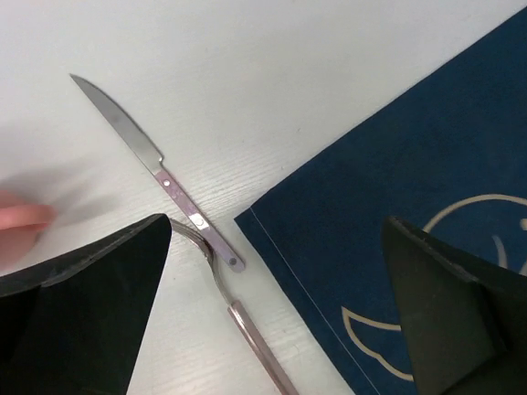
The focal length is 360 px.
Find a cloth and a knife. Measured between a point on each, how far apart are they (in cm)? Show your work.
Cloth: at (473, 156), depth ≈ 33.4 cm
Knife: at (129, 130), depth ≈ 31.2 cm
Gap in the image plane ≈ 31.5 cm
Depth gap = 33.4 - 31.2 = 2.2 cm
Straight-line distance = √(gap in the image plane² + depth gap²) = √(31.5² + 2.2²) = 31.6 cm
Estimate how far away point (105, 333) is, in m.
0.098
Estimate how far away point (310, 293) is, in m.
0.314
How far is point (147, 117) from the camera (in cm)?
31.6
